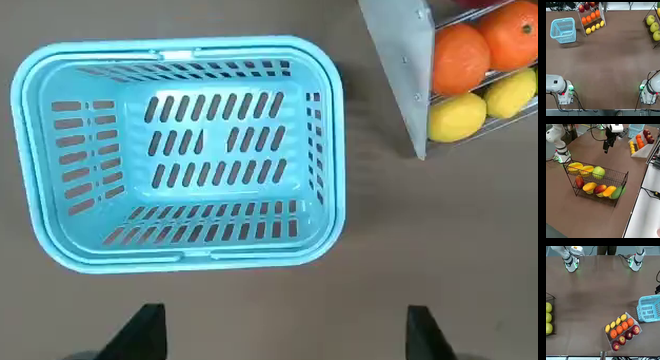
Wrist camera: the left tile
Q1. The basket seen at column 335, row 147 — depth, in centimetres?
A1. about 41.6 cm

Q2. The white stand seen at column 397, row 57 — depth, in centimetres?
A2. about 49.3 cm

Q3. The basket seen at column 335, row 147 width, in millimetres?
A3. about 324 mm

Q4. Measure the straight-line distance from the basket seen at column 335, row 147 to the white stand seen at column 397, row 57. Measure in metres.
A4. about 0.159 m

